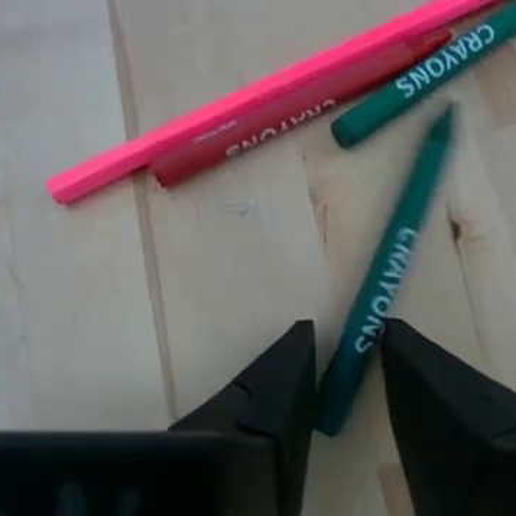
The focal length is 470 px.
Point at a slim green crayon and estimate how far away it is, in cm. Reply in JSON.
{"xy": [343, 376], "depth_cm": 9.8}
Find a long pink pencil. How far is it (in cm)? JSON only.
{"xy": [201, 123], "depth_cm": 11.1}
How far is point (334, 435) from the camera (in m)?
0.10
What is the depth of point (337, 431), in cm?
9.8
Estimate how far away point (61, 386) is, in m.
0.10
